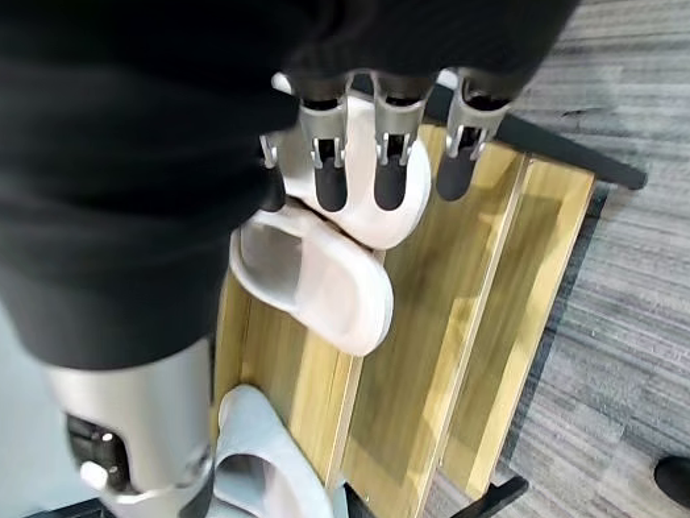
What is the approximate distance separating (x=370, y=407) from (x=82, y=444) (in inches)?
21.61

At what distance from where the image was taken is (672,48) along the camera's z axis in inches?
22.51

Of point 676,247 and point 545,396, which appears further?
point 545,396

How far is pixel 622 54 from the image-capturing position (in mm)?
614

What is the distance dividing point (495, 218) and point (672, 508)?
47.2cm

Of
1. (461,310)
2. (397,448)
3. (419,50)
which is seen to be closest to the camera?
(419,50)

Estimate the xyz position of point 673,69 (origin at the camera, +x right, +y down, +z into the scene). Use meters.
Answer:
(0.417, -0.240, 0.572)

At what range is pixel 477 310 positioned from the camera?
467 millimetres

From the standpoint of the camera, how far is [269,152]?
0.12 metres

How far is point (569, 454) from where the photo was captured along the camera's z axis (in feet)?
2.12

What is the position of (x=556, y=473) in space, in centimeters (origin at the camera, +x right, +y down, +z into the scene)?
(33.4, 34.1, 65.8)

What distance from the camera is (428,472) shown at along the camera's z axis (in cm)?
51.2

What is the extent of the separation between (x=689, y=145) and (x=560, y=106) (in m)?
0.18

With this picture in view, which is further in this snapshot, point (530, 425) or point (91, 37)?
point (530, 425)

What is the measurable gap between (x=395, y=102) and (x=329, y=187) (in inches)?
1.92

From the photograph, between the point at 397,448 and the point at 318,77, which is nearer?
the point at 318,77

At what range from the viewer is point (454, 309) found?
48.2cm

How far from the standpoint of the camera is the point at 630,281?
602 mm

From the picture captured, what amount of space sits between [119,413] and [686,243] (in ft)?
2.26

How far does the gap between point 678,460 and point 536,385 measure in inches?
7.60

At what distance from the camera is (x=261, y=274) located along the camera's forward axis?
0.38 meters

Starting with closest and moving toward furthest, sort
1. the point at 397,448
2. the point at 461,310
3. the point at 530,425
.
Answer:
the point at 461,310 → the point at 397,448 → the point at 530,425

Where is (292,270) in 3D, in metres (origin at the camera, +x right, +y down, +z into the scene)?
(-0.048, 0.011, 0.376)
